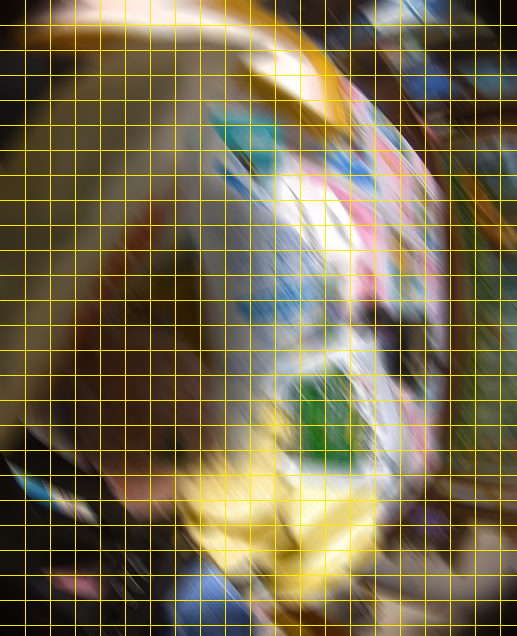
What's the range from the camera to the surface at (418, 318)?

Close to 15.6 cm.

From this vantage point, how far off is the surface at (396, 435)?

Approximately 9.7 cm.

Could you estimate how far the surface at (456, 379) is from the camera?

82.3 cm from the camera.

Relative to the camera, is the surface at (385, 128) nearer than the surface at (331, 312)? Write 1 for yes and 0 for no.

0

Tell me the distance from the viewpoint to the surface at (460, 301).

Depth: 82.5 cm.

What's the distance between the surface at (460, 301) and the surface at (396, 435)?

Estimated: 112.7 cm.

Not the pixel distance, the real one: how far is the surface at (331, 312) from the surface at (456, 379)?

113.4 cm

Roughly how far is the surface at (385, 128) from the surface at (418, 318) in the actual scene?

Best guess: 33.3 cm.

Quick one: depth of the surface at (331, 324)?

About 16.3 cm from the camera.

